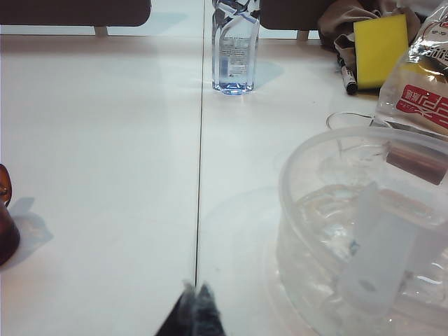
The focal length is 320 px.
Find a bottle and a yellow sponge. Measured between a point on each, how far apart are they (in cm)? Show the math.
Bottle: at (235, 19), depth ≈ 39.0 cm
Yellow sponge: at (380, 38), depth ≈ 45.3 cm
Offset in the image plane ≈ 20.7 cm
Depth offset = 45.3 − 39.0 = 6.3 cm
Total distance = √(offset in the image plane² + depth offset²) = √(20.7² + 6.3²) = 21.6 cm
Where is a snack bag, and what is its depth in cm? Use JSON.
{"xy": [413, 103], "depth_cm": 34.6}
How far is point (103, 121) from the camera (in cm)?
38.2
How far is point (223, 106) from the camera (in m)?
0.42
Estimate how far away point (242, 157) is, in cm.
33.6
